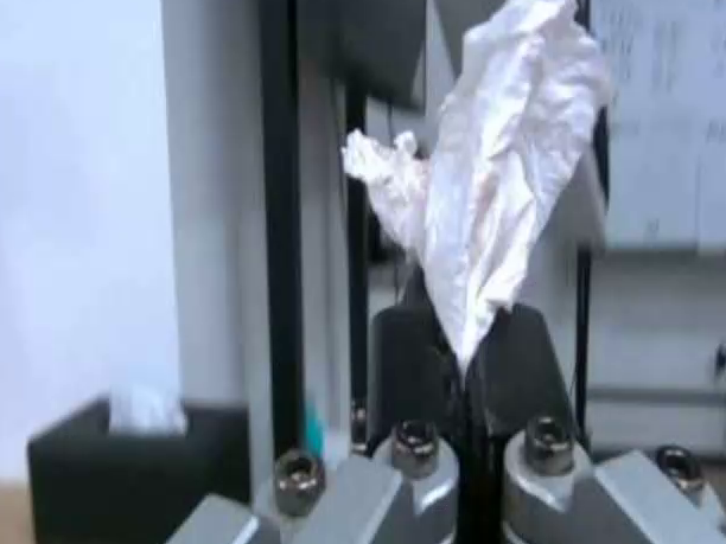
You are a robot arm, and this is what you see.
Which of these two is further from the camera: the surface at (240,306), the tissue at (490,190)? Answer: In this photo, of the surface at (240,306) and the tissue at (490,190), the more distant one is the surface at (240,306).
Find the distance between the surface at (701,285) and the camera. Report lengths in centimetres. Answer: The depth of the surface at (701,285) is 265.4 cm.
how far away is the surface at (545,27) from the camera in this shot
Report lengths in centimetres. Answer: Looking through the camera, the surface at (545,27) is about 13.9 cm away.
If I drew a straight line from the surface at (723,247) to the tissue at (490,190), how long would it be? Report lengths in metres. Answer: Between the surface at (723,247) and the tissue at (490,190), the distance is 2.814 m.
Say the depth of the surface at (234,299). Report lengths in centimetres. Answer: In camera coordinates, the surface at (234,299) has a depth of 84.4 cm.
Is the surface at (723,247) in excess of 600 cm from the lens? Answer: no
